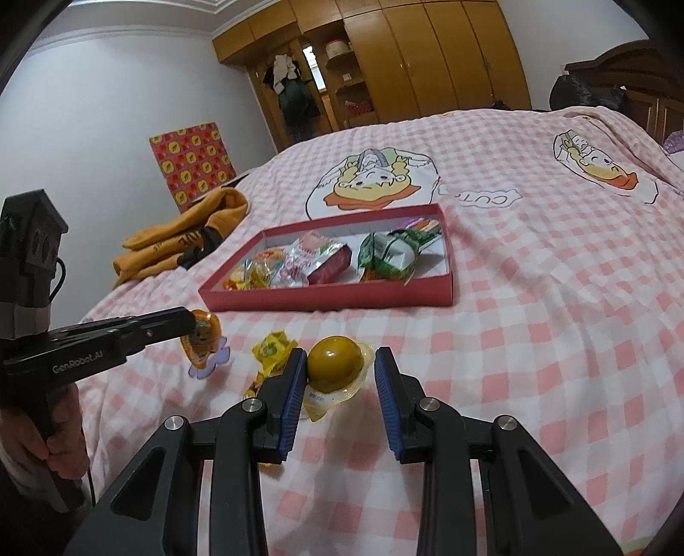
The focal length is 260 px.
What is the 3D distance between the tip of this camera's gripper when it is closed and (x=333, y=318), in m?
0.089

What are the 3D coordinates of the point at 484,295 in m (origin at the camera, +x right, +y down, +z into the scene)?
(0.115, 0.006, 0.191)

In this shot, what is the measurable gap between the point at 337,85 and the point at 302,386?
335.6cm

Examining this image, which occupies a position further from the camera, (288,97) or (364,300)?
(288,97)

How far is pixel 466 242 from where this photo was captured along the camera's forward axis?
26.5cm

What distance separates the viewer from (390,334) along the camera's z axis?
18.2 cm

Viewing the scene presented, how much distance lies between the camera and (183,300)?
0.306m

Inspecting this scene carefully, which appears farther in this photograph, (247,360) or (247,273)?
(247,273)

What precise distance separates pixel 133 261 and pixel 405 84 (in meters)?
2.608

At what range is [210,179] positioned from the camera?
2.103 metres

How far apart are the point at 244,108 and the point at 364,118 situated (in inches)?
58.92

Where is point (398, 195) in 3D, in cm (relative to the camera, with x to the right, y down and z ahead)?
(9.9, -16.4, 44.5)

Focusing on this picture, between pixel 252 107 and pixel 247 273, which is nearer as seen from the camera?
pixel 247 273

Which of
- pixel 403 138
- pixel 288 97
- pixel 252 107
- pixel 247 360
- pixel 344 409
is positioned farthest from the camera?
pixel 252 107

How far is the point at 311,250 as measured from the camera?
28.5 centimetres

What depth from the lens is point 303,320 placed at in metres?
0.225

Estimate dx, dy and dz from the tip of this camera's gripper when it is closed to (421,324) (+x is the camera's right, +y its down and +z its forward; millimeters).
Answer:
(55, -10, 53)

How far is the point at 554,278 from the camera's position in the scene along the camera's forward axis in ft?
0.500

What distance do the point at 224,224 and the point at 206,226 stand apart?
43 mm

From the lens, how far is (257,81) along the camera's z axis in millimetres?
2574

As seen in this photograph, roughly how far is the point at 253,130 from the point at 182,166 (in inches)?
52.40

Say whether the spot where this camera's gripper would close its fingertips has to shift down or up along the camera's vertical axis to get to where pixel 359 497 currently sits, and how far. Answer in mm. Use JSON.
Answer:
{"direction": "down", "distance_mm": 71}

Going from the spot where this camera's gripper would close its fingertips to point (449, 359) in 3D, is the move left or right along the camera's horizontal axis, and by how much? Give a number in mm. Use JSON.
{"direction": "right", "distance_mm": 65}

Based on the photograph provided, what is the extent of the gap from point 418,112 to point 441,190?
2381mm

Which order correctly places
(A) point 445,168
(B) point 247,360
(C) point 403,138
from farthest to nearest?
(C) point 403,138, (A) point 445,168, (B) point 247,360

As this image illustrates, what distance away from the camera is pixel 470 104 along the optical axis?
1868 mm

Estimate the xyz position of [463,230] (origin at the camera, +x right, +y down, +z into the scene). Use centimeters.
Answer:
(13.6, -6.4, 27.1)
